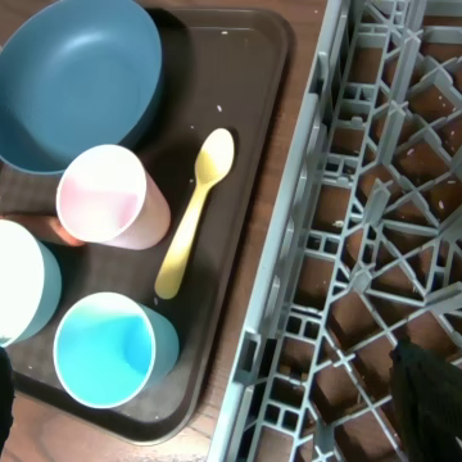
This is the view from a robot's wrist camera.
**To center the black tray at (225,44) on the gripper's axis, what sideways and vertical motion is required in cm?**
right 2.9 cm, up 6.7 cm

**How far should I advance the hand so its fingertips are level with the black tray at (225,44) in cm?**
roughly 38.6 cm

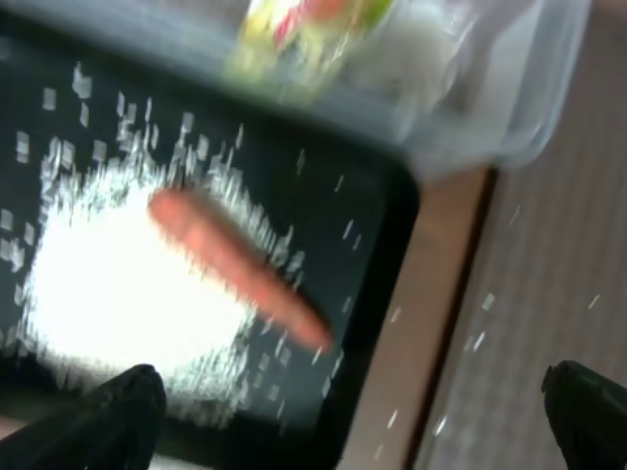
**To center the black tray at (4,385) on the gripper's axis, what sideways and vertical motion is required in cm?**
left 18.3 cm, down 9.7 cm

**How far should I advance the hand so its fingertips are level with the carrot at (187,219) in cm?**
roughly 13.2 cm

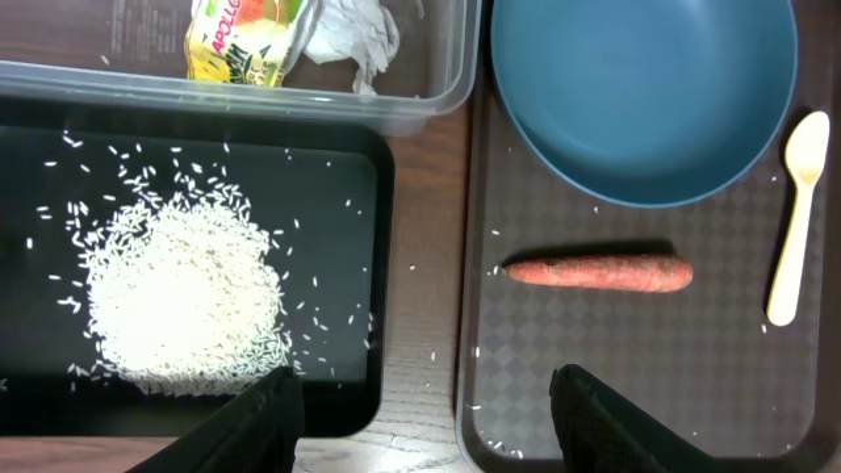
**To center the dark blue bowl at (647,83) on the gripper's axis, what sideways and vertical motion is required in cm?**
right 16.3 cm, up 3.7 cm

**How far should I advance the hand so its fingertips are level with the carrot at (647,273) in cm?**
roughly 17.5 cm

